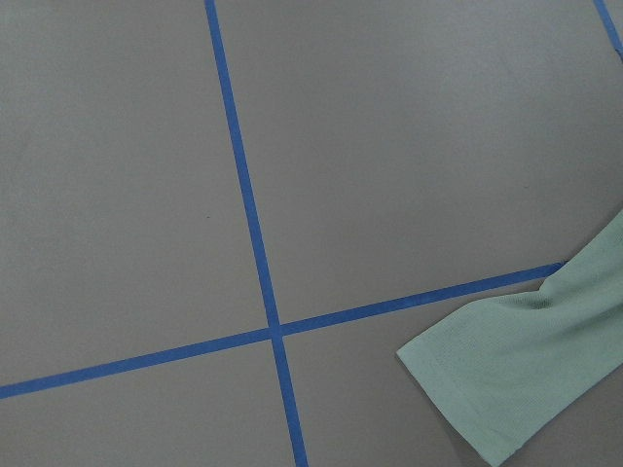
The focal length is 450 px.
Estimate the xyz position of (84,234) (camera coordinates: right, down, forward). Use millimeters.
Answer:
(-203, -1, 404)

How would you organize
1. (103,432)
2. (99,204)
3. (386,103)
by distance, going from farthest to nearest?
(386,103) > (99,204) > (103,432)

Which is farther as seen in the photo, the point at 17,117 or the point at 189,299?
the point at 17,117

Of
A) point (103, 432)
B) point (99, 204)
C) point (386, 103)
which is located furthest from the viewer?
point (386, 103)

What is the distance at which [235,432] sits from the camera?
0.373 meters

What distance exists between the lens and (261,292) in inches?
15.65

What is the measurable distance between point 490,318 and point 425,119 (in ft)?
0.638

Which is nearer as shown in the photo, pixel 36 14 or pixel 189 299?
pixel 189 299

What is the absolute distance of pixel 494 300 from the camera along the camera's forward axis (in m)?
0.397

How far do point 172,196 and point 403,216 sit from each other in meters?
0.212

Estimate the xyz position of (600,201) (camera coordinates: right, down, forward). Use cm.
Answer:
(27.0, -3.2, 42.3)

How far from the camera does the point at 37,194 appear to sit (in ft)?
1.347

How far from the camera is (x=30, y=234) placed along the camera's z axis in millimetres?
403

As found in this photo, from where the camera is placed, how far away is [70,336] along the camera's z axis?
38.6cm

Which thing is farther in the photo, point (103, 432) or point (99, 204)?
point (99, 204)

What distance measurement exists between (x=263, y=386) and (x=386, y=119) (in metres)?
0.270

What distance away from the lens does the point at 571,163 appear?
0.430 metres

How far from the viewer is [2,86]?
43.2cm

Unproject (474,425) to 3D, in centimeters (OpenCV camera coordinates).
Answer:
(13.5, 15.7, 37.5)

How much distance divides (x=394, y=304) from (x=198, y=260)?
17.8cm

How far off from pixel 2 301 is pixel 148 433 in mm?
171

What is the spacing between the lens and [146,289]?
0.395 m

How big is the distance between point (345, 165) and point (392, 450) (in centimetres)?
25.1
